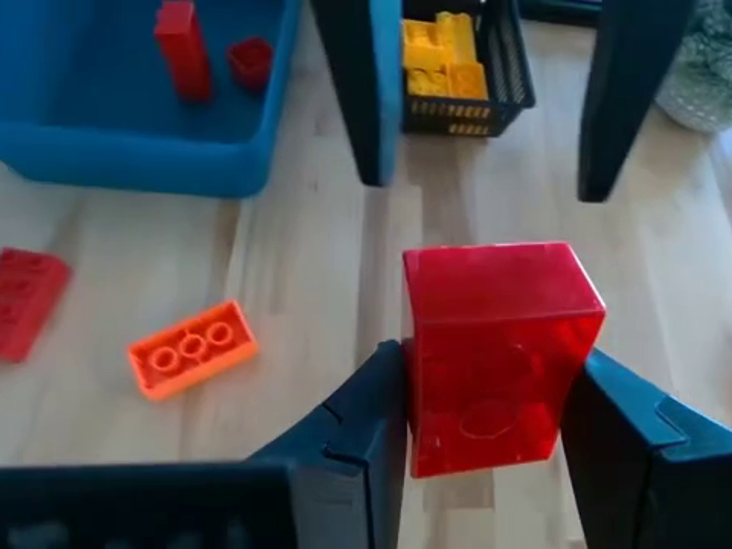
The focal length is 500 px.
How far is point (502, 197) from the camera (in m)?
0.398
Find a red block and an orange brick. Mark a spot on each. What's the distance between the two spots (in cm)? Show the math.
Red block: pixel (508, 310), depth ~ 8.0 cm
Orange brick: pixel (206, 343), depth ~ 28.9 cm
Offset in the image plane ~ 14.9 cm
Depth offset = 28.9 - 8.0 = 20.9 cm
Straight-line distance = sqrt(offset in the image plane**2 + depth offset**2) = sqrt(14.9**2 + 20.9**2) = 25.7 cm
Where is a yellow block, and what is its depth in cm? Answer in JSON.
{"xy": [468, 81], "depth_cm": 41.4}
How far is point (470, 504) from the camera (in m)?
0.293
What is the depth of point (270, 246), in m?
0.346
